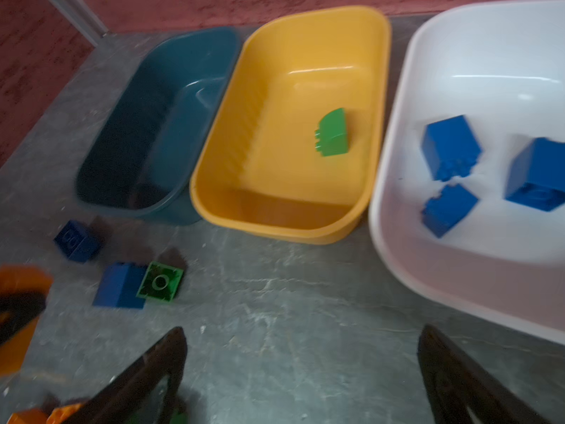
depth order the point at (x=222, y=330) vs the point at (x=335, y=42) - farther ... point at (x=335, y=42)
Euclidean distance the point at (x=222, y=330) to the point at (x=451, y=24) (cm) ... 34.1
farther of the point at (x=445, y=76) and the point at (x=451, y=24) ... point at (x=445, y=76)
range to the point at (x=170, y=295) (cm) ... 25.8
more distant of the point at (x=256, y=247) / the point at (x=39, y=41) ... point at (x=39, y=41)
distance from the point at (x=256, y=247) to the point at (x=39, y=41) (cm) ... 68.2
the point at (x=445, y=76) ↔ the point at (x=335, y=42) distance (cm) ... 12.8
